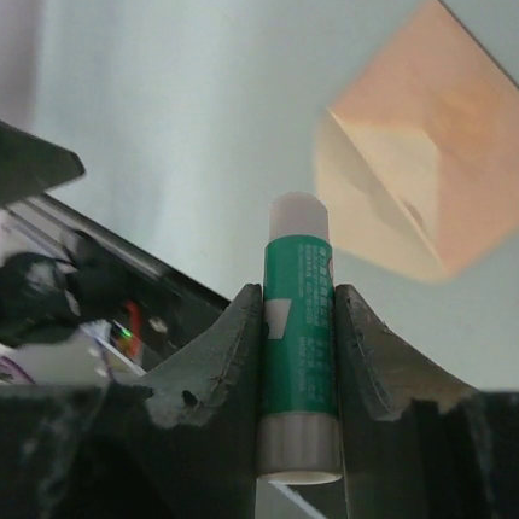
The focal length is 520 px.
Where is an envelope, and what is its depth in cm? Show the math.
Pixel: (448, 163)
Edge pixels: (351, 83), (496, 245)
Apparent size = sqrt((496 - 351)^2 + (245 - 83)^2) = 217 px
True size ≈ 16.1 cm
Depth = focal length * true size / apparent size = 520 * 16.1 / 217 = 38.6 cm
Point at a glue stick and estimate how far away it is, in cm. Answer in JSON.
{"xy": [298, 425], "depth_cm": 11.1}
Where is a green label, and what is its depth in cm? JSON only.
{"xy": [298, 383], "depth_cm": 11.6}
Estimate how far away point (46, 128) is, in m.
0.696
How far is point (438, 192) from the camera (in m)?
0.360
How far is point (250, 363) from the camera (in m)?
0.100
